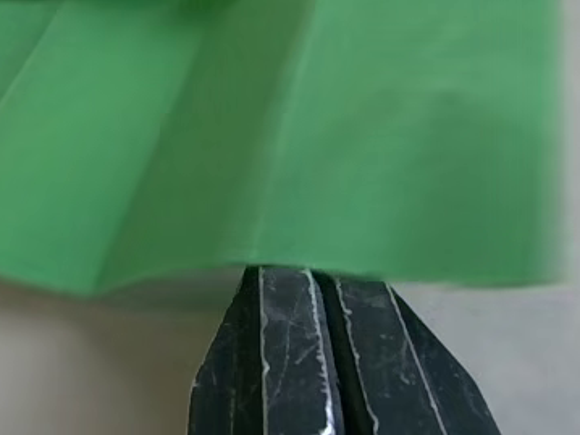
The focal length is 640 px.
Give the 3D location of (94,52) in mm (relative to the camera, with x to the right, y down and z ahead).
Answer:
(-47, -39, 147)

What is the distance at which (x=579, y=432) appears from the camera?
89 mm

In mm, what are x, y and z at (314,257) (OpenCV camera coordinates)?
(3, 5, 80)

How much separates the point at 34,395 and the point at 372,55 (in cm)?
8.2

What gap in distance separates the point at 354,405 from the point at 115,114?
94 millimetres

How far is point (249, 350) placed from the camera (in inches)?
2.64

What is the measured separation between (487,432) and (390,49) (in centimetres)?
6.2

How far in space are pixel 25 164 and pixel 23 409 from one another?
0.05 metres

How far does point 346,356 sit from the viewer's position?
2.65 inches

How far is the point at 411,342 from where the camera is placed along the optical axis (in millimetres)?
70

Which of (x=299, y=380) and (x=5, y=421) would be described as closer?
(x=299, y=380)

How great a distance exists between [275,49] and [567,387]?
0.233ft

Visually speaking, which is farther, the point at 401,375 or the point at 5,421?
the point at 5,421

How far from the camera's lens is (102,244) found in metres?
0.12

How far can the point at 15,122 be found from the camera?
5.63 inches

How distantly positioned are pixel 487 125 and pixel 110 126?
79 mm

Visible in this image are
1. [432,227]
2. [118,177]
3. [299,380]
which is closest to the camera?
[299,380]

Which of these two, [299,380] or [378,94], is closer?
[299,380]

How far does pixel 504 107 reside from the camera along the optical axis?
0.09 meters

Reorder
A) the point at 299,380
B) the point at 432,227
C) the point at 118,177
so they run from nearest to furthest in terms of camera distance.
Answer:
the point at 299,380 → the point at 432,227 → the point at 118,177

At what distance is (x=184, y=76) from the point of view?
0.14 metres

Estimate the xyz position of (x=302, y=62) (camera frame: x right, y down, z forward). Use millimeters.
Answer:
(2, -25, 103)

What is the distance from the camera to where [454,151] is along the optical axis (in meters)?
0.09
